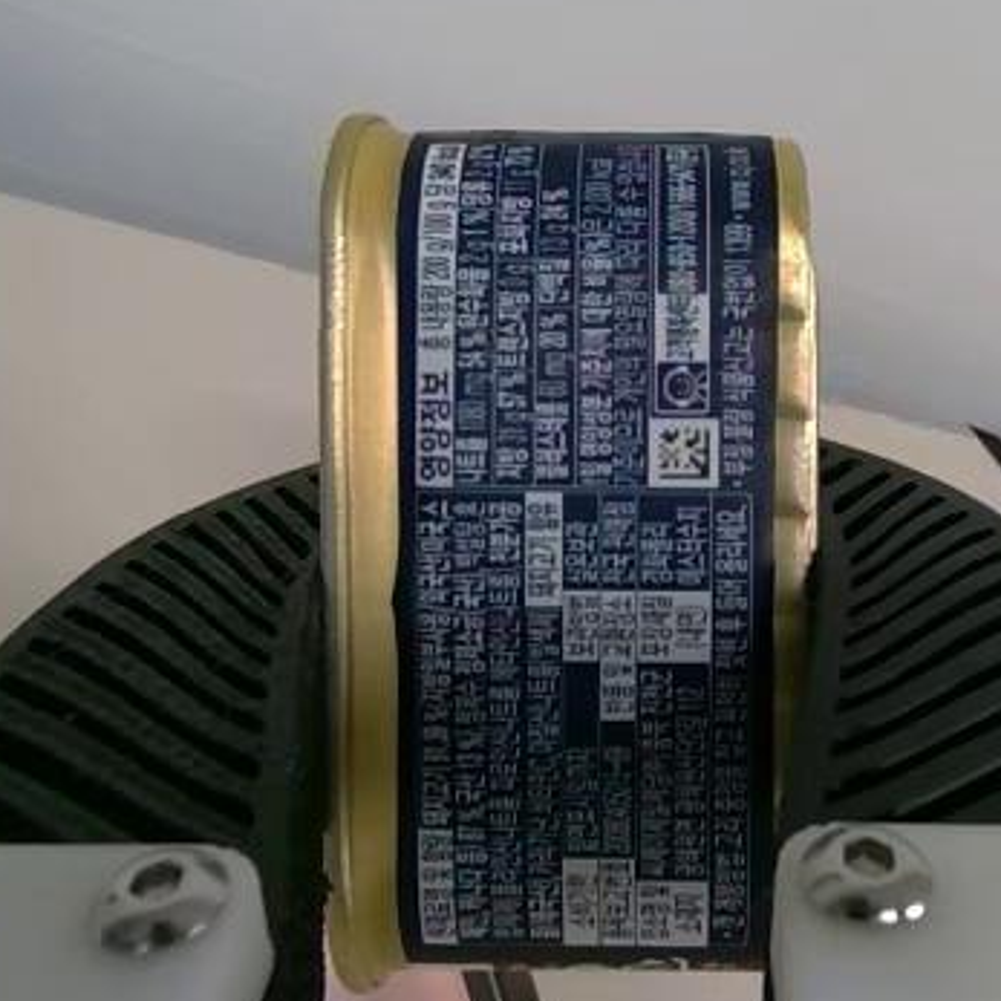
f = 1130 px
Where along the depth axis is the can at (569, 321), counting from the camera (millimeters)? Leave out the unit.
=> 104
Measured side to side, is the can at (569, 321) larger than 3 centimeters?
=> Yes
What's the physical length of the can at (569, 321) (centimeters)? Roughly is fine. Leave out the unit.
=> 8
